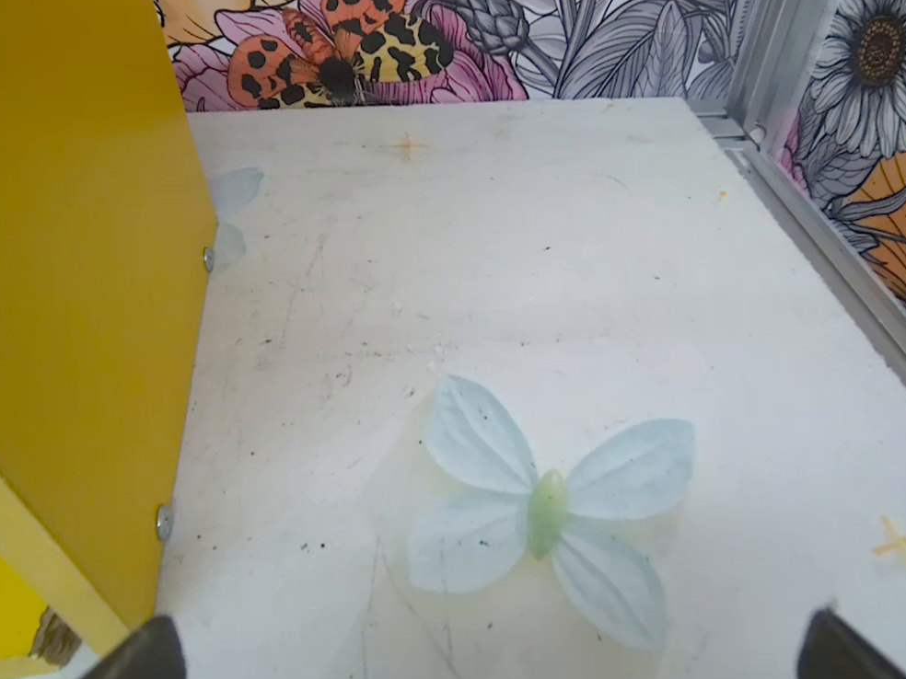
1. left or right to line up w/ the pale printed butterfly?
Right.
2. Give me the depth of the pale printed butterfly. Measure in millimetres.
217mm.
